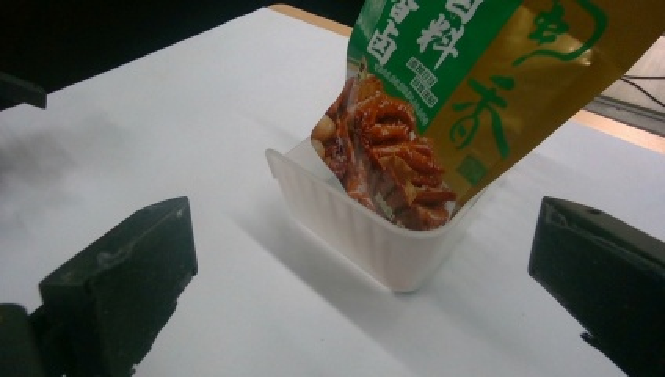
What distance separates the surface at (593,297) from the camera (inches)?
Estimated at 2.7 in.

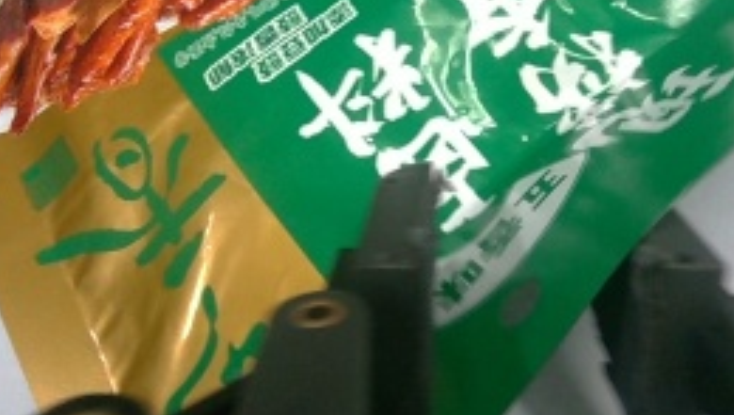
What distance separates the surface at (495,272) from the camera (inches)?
Estimated at 3.6 in.

